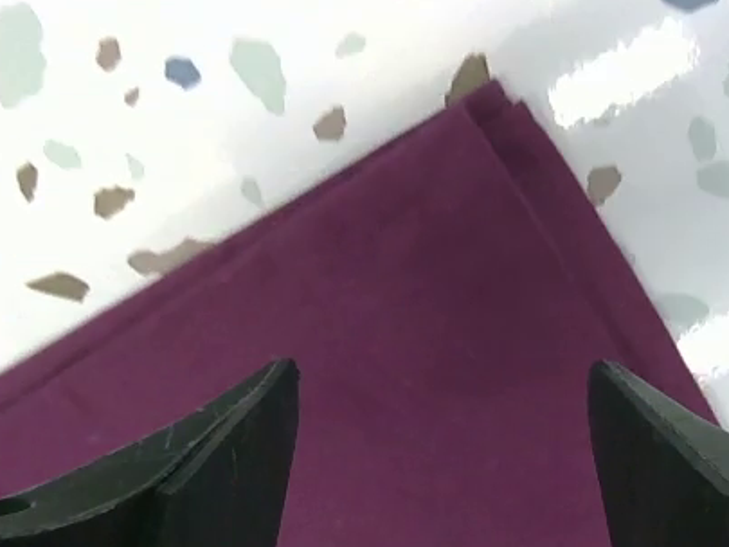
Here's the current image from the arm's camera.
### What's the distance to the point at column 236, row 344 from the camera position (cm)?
20.9

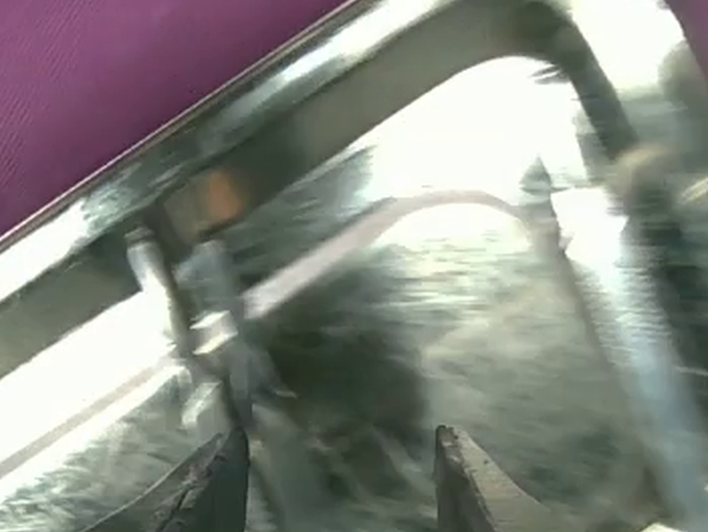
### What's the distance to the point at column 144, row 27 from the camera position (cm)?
13.4

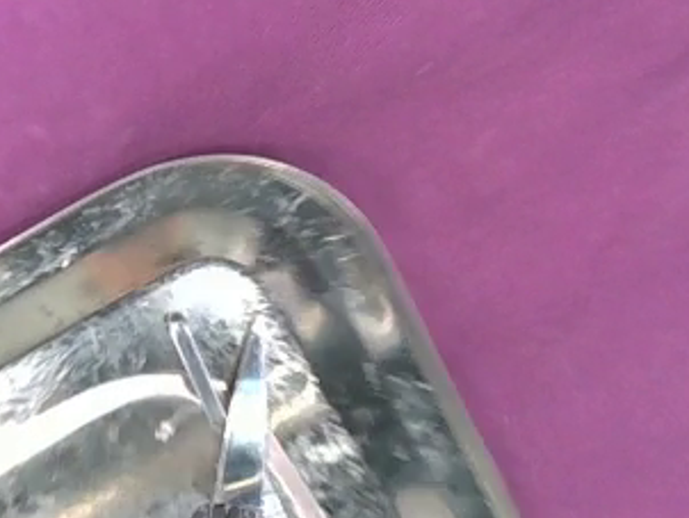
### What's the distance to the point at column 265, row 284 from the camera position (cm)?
16.8

